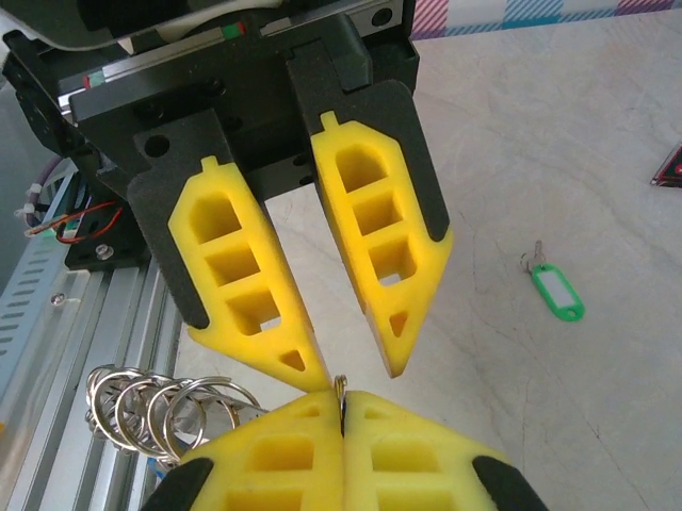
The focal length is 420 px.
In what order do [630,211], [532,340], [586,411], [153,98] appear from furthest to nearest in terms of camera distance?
[630,211] → [532,340] → [586,411] → [153,98]

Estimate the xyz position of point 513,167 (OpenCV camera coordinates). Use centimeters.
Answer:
(16.6, -8.4, 39.0)

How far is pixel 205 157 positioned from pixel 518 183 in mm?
341

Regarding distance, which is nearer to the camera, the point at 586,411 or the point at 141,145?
the point at 141,145

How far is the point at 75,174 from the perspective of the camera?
0.439 metres

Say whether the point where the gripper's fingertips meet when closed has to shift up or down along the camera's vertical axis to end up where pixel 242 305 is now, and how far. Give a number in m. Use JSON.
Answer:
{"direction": "up", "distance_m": 0.024}

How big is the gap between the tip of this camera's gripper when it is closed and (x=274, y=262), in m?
0.038

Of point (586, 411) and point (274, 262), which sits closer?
point (274, 262)

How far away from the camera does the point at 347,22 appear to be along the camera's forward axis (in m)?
0.103

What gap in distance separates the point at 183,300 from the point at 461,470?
0.222 ft

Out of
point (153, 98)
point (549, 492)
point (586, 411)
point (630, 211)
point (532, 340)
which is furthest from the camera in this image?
point (630, 211)

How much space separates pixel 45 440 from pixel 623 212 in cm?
45.5

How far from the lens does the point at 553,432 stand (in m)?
0.238

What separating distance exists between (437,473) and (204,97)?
96 mm

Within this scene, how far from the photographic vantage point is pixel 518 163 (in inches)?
15.48

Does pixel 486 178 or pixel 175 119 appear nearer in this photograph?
pixel 175 119

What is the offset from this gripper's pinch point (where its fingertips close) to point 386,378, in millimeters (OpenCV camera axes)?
(31, 43, 176)

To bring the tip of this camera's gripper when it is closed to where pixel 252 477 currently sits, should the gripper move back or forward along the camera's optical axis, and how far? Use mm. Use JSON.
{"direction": "back", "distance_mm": 33}

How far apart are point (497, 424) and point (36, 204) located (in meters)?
0.446

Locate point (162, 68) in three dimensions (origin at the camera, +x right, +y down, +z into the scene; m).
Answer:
(-0.041, -0.045, 0.099)

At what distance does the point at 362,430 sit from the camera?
7.2cm

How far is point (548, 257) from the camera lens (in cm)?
31.9

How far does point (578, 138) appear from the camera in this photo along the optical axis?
410mm

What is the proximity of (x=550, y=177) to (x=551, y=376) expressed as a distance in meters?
0.197

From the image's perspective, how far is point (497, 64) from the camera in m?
0.517

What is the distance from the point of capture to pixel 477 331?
0.931 ft

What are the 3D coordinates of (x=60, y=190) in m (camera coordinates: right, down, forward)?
(-0.282, -0.069, 0.424)
